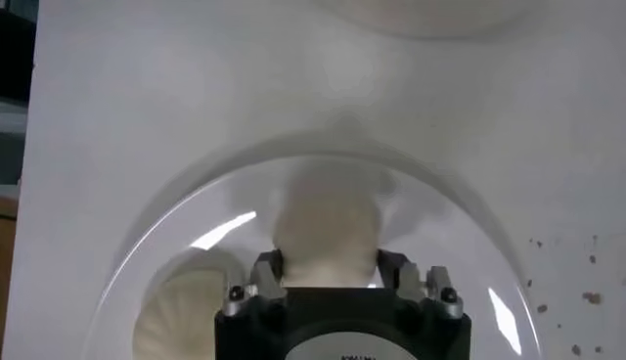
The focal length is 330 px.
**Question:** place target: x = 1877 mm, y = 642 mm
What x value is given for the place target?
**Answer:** The x value given is 1877 mm.

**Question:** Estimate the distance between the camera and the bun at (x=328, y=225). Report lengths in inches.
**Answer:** 9.4 inches

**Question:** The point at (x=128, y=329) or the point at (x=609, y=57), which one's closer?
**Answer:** The point at (x=128, y=329)

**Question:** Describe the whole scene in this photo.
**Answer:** A black gripper reaches over a glossy white plate on a pale tabletop, with a pale, rounded bun-like item between its fingers. A similar item with pleats sits at the lower left of the plate. Small brown specks are scattered on the right, and part of another pale round object shows at the top.

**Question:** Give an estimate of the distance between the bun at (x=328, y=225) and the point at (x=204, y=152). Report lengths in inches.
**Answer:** 4.3 inches

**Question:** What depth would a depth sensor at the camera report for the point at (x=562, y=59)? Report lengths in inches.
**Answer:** 10.2 inches

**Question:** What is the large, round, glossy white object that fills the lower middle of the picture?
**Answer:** It looks like a white plate.

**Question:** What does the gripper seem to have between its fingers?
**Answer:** It seems to be holding a pale, rounded item that looks like a bun.

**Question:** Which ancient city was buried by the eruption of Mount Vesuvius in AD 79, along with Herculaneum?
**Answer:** Pompeii was buried by that eruption.

